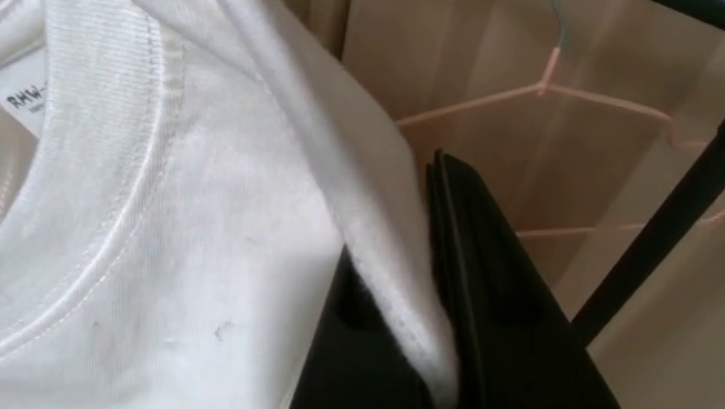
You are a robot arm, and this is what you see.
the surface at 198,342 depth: 17.0 cm
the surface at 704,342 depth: 54.7 cm
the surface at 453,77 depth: 58.2 cm
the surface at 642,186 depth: 49.5 cm
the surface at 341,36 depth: 65.2 cm
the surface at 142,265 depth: 16.6 cm
